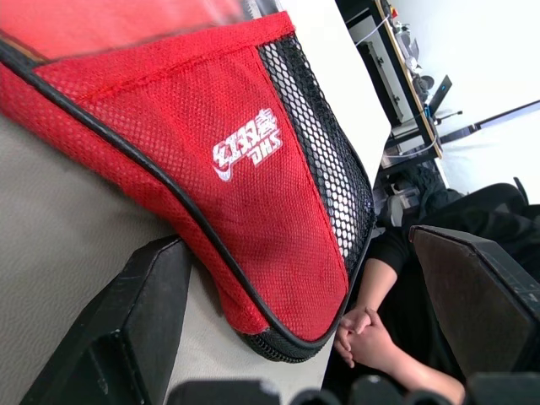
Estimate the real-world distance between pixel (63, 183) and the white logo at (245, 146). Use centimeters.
5.5 centimeters

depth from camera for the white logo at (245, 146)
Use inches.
4.5 inches

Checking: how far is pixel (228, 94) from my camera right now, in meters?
0.114 meters

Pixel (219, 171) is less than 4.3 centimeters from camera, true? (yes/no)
No

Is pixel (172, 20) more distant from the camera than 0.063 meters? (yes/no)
Yes

